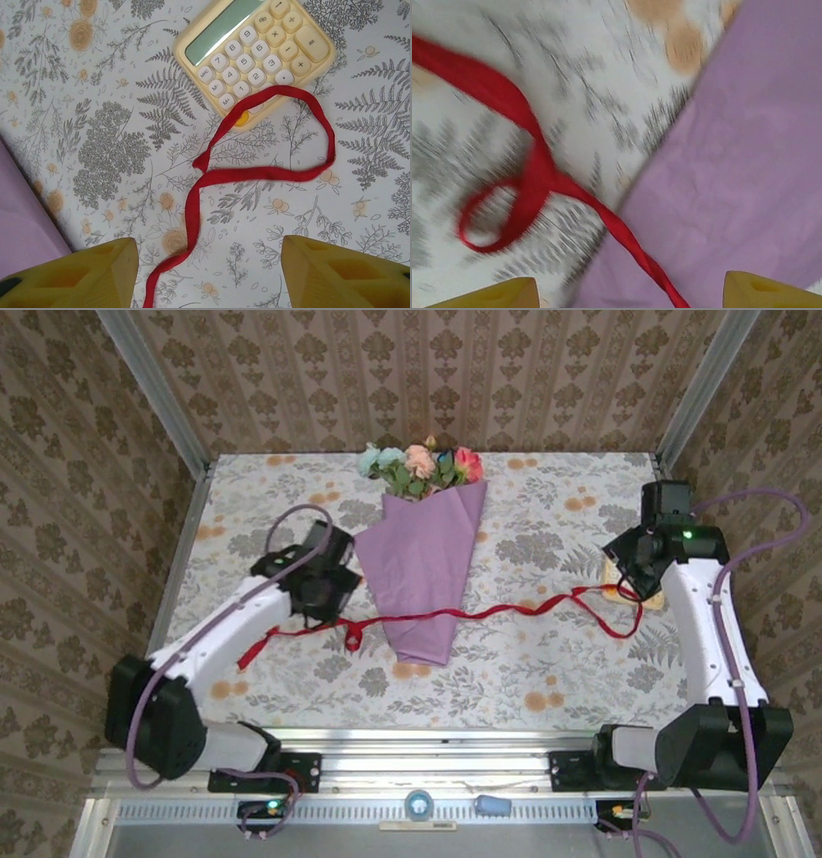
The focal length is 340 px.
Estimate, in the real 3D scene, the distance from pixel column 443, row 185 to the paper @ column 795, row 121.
23.5 cm
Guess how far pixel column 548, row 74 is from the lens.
18.5 cm
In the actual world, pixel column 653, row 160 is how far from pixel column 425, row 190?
13.4 cm
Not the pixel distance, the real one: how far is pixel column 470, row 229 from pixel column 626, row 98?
11.8 cm
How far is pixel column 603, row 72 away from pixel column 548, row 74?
3.2 cm
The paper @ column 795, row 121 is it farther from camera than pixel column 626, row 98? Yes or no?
yes
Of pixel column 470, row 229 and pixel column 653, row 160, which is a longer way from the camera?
pixel column 653, row 160
